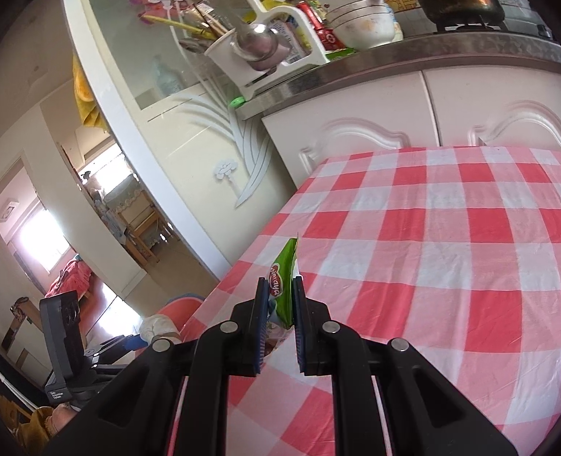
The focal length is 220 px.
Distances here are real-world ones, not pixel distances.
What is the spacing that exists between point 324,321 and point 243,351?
0.114ft

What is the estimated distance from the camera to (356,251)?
24.5cm

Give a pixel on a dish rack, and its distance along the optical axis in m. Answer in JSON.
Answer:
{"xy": [316, 47], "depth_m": 0.314}

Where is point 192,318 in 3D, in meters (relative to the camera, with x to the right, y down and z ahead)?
(-0.129, 0.132, 0.290)

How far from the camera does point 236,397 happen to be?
166 millimetres

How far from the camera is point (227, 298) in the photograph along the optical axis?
11.37 inches

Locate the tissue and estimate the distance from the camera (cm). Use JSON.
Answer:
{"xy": [156, 325], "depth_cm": 21.4}

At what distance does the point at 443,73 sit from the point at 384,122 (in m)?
0.16

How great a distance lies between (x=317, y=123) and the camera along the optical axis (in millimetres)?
452

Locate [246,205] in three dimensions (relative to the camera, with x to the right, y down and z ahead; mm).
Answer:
(-97, -63, 632)

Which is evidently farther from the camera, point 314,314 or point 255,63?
point 255,63

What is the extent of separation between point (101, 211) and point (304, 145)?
237.2 centimetres

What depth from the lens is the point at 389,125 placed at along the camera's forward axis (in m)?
0.36

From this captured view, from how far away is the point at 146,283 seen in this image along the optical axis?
191.9cm

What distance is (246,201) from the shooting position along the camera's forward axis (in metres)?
0.63

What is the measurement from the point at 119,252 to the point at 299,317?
2.44 meters

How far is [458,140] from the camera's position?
28.7 cm

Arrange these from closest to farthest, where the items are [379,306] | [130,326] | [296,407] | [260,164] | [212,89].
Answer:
[296,407] → [379,306] → [212,89] → [260,164] → [130,326]

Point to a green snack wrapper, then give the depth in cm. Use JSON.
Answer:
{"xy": [283, 277], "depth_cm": 11.6}

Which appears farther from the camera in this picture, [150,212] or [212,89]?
[150,212]
